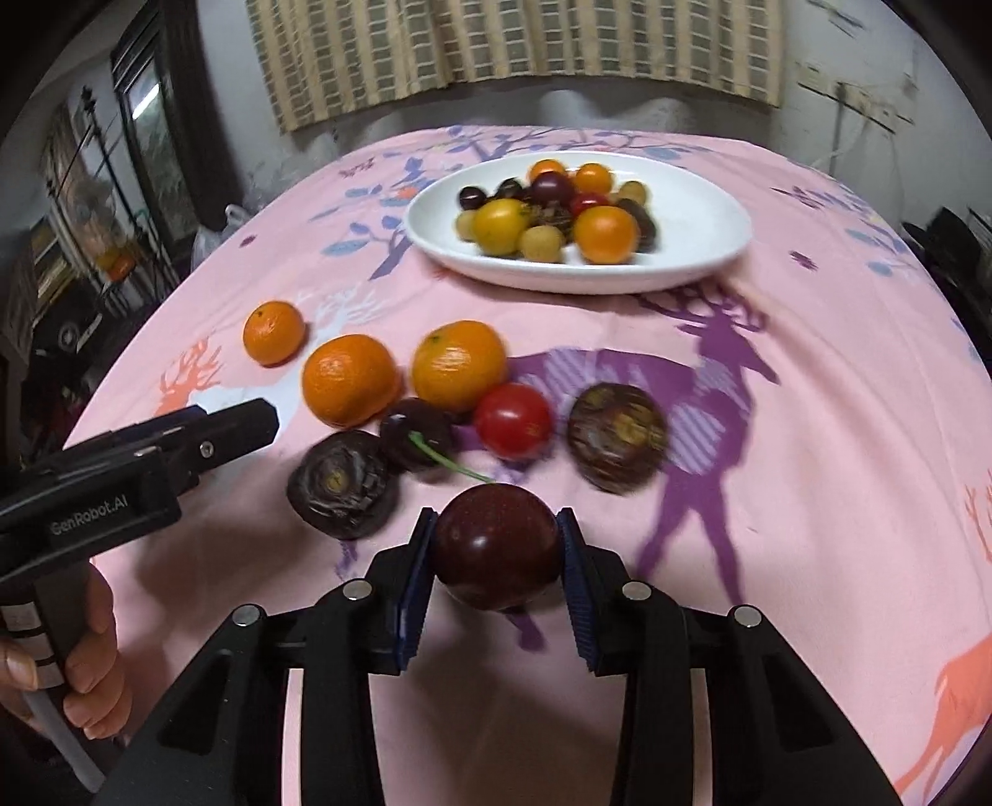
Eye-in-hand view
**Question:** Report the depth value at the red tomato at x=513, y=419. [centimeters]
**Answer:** The depth is 13.6 centimeters.

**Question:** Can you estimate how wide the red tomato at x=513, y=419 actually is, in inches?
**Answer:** Roughly 1.1 inches.

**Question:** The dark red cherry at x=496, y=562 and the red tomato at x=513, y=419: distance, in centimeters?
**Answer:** Roughly 5.5 centimeters in a straight line.

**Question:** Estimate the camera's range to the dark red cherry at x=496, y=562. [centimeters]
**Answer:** Approximately 9.6 centimeters.

